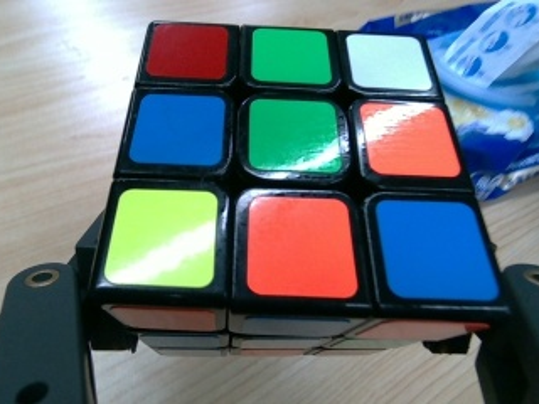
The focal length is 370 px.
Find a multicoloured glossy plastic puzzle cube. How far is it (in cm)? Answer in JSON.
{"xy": [295, 244], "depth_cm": 6.3}
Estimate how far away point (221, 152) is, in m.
0.072
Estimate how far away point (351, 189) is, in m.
0.072
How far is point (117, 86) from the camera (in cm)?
25.4
